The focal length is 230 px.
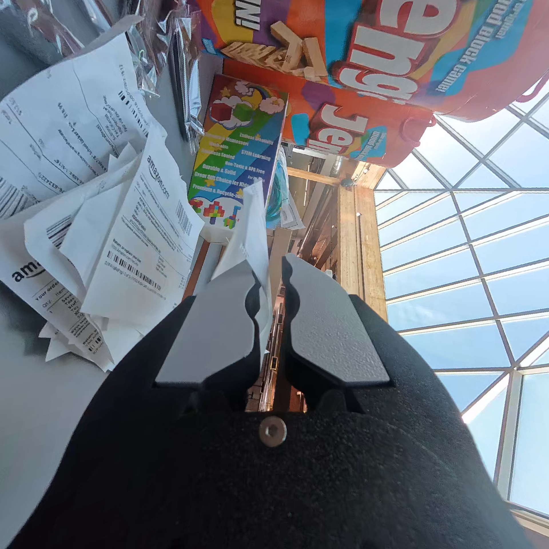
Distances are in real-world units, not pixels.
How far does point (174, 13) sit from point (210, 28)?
0.045 meters

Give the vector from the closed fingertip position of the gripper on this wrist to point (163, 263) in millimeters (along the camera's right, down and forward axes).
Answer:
(-77, 2, 17)

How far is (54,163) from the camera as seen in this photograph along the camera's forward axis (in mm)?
92

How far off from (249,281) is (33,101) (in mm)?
92

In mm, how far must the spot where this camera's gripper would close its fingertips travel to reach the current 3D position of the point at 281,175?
468

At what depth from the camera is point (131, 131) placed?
0.122 meters

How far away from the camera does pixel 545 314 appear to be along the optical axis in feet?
11.885

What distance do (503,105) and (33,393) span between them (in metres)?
0.380

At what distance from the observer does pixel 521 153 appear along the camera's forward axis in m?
4.438

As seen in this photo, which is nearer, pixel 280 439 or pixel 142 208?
pixel 280 439

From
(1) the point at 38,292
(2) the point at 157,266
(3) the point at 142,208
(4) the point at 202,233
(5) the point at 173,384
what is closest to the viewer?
(5) the point at 173,384

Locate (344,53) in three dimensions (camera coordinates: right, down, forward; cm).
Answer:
(5.5, -17.5, 18.3)

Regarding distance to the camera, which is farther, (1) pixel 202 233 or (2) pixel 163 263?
(1) pixel 202 233

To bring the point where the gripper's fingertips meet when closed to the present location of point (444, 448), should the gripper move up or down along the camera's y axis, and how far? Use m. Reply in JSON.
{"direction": "down", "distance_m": 0.047}

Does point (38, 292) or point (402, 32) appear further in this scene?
point (402, 32)

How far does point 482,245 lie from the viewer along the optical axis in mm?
4770

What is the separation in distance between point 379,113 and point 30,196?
0.355 meters

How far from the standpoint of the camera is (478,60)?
0.172 meters

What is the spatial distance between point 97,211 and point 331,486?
0.121m

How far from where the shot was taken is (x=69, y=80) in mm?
82

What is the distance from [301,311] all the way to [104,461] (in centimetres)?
6.5

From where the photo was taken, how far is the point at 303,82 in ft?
0.926

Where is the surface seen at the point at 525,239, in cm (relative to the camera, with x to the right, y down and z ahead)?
(462.1, -65.1, 424.7)

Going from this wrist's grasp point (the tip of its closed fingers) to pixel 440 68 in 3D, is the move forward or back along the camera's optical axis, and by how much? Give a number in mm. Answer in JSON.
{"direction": "forward", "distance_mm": 37}

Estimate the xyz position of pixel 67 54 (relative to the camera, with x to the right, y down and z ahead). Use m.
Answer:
(-0.080, -0.084, 0.088)

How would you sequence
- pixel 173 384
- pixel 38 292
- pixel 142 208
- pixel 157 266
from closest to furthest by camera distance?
pixel 173 384 < pixel 38 292 < pixel 142 208 < pixel 157 266

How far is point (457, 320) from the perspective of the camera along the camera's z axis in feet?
14.807
